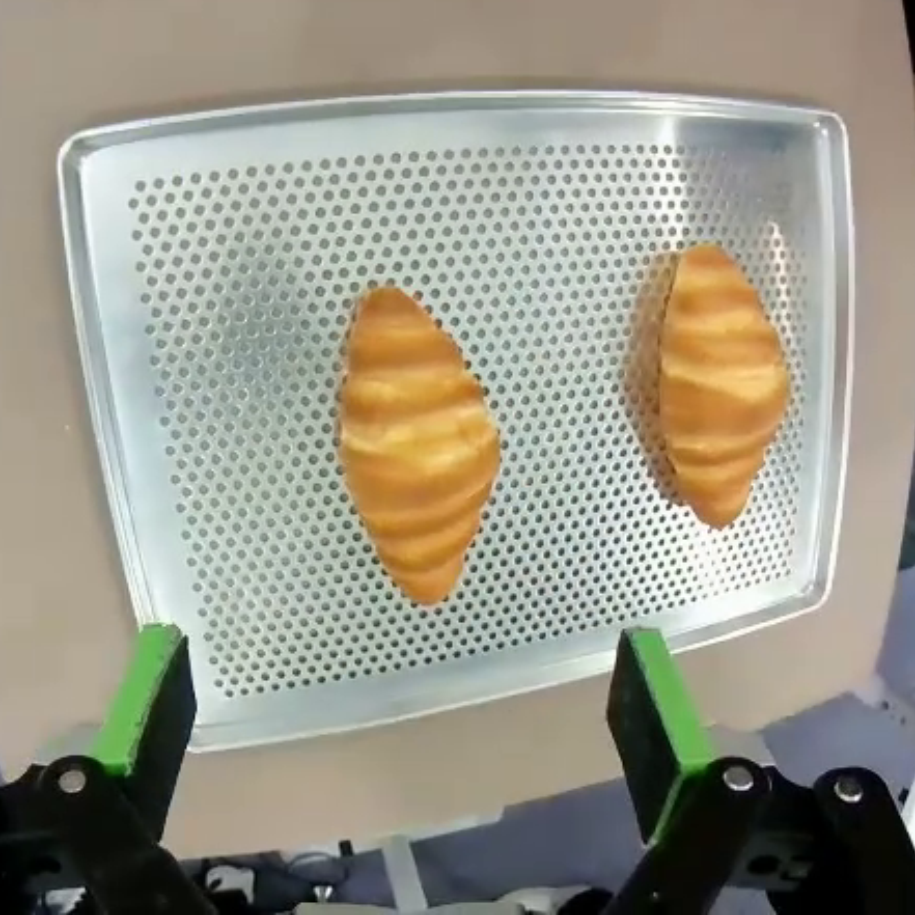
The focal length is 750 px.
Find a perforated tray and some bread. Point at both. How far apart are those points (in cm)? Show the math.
Perforated tray: pixel (235, 187), depth ≈ 31.0 cm
Bread: pixel (418, 442), depth ≈ 30.6 cm
Gap across the image ≈ 13.6 cm
Depth gap = 31.0 - 30.6 = 0.4 cm
Straight-line distance = √(gap across the image² + depth gap²) = √(13.6² + 0.4²) = 13.6 cm
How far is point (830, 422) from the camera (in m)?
0.401
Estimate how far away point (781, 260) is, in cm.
37.1
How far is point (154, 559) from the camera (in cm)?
34.4
